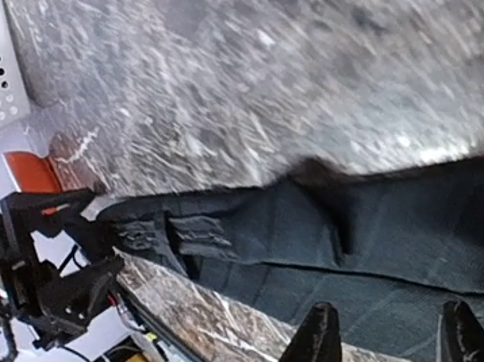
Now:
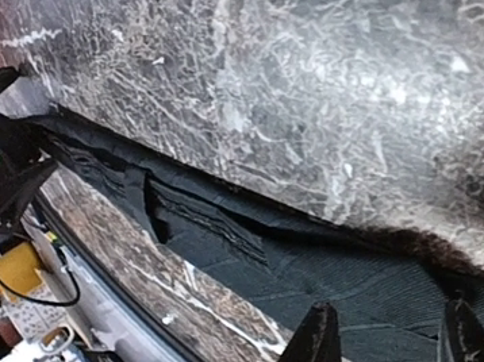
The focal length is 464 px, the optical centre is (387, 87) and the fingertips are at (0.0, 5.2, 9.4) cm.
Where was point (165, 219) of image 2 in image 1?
[188, 252]
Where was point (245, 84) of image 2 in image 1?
[189, 114]
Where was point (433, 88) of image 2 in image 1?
[262, 64]
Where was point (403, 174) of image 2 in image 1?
[279, 143]
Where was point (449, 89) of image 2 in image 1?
[270, 60]
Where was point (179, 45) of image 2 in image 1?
[153, 102]
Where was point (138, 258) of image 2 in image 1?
[200, 319]
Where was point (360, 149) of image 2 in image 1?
[252, 133]
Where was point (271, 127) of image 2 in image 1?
[211, 142]
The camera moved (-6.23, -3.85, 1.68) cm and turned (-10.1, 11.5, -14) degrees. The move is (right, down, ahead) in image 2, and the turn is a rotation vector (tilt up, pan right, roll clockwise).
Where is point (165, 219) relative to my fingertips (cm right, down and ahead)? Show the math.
In image 1: (188, 252)
Lens distortion: significant, but it mostly cancels in the depth
Corrected for the turn = (188, 252) rotated by (10.1, -11.5, 14) degrees = (49, 111)
Disparity in x = 49 - 165 = -116 px
Pixels from centre = 49 - 387 = -338 px
Depth = (focal length * move right - pixels from centre * move ahead) / disparity = (464 * (-6.23) - (-338) * 1.68) / (-116) = (-2890.72 - (-567.84)) / (-116) = -2322.88 / (-116) = 20.0 cm
Right of the camera: about -10.7 cm
Down from the camera: about 6.4 cm
Offset = (right, down, depth) - fingertips = (-10.7, 6.4, 20.0) - (0.0, 5.2, 9.4) = (-10.7, 1.2, 10.6) cm
Would closing now pinch that exact spot? no
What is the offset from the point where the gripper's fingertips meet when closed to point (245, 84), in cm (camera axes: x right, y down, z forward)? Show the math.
In image 1: (189, 114)
Lens distortion: significant, but it mostly cancels in the depth
Corrected for the turn = (189, 114) rotated by (10.1, -11.5, 14) degrees = (73, -37)
Disparity in x = 73 - 245 = -172 px
Pixels from centre = 73 - 387 = -314 px
Depth = (focal length * move right - pixels from centre * move ahead) / disparity = (464 * (-6.23) - (-314) * 1.68) / (-172) = (-2890.72 - (-527.52)) / (-172) = -2363.2 / (-172) = 13.7 cm
Right of the camera = (x - centre x) * depth / focal length = (245 - 387) * 13.7 / 464 = -4.2 cm
Down from the camera = (y - centre y) * depth / focal length = (84 - 87) * 13.7 / 464 = -0.1 cm
Offset = (right, down, depth) - fingertips = (-4.2, -0.1, 13.7) - (0.0, 5.2, 9.4) = (-4.2, -5.3, 4.3) cm
Would closing now pinch that exact spot? no
